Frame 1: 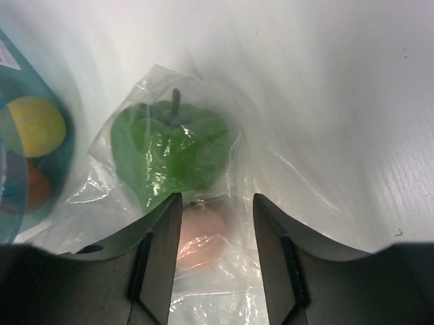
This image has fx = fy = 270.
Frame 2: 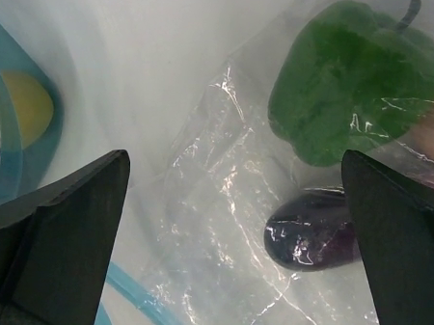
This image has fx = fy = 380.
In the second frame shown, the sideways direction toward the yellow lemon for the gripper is left.
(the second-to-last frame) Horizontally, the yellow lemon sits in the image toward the left.
